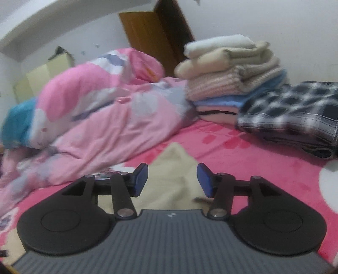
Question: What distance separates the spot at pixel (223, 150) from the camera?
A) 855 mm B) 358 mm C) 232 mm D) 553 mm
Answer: B

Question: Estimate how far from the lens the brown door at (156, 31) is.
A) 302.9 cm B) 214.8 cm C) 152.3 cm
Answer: B

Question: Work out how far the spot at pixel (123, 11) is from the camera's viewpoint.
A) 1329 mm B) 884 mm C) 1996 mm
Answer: C

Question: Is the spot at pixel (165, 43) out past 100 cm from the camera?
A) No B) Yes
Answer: B

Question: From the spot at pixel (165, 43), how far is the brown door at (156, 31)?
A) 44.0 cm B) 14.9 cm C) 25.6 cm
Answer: C

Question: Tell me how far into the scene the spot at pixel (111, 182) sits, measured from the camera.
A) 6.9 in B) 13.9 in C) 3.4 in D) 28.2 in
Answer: C

